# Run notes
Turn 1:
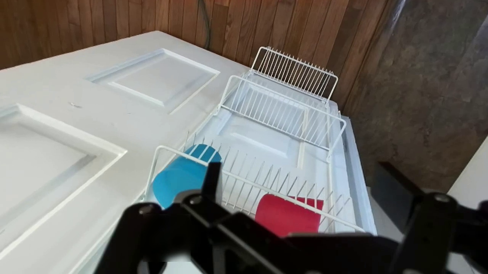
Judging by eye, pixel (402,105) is 109 cm from the camera.
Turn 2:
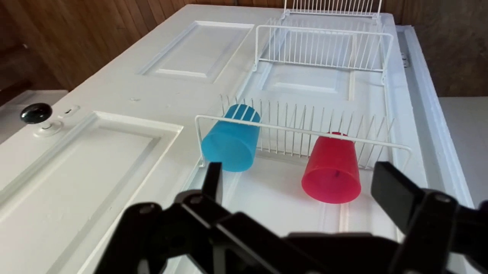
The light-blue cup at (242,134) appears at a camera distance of 38 cm.
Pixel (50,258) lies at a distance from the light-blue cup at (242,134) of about 31 cm.
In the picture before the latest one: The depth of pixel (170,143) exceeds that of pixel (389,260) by 47 cm.
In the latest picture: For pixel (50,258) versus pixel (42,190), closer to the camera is pixel (50,258).
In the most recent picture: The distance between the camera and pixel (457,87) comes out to 110 cm.
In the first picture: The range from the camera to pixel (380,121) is 114 cm.
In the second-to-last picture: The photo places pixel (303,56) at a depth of 107 cm.
